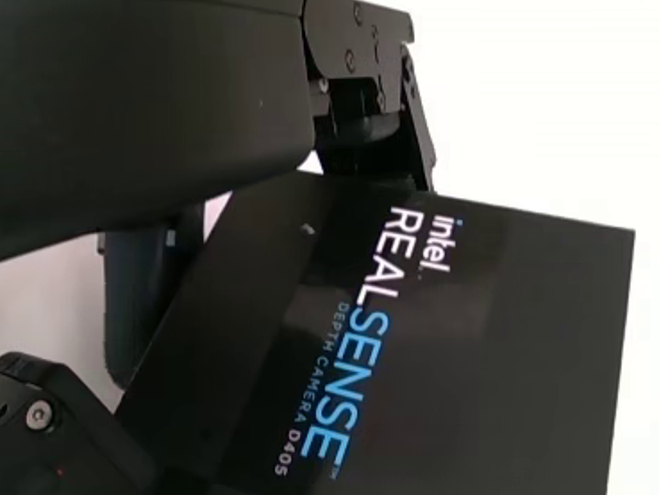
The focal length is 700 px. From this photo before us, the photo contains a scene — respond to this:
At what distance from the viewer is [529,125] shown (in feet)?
0.970

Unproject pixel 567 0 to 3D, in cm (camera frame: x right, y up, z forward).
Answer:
(11.1, 11.6, 35.7)

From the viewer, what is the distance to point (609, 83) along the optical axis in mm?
321

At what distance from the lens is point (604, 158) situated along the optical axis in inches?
11.40

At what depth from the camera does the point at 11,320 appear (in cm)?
20.1

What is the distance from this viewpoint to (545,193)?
0.891 feet

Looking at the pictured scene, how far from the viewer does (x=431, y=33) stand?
322 mm

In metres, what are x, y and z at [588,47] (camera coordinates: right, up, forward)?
(0.114, 0.088, 0.336)

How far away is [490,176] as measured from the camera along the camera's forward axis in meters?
0.273

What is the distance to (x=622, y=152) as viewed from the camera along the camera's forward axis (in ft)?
0.963

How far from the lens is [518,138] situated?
0.289 meters
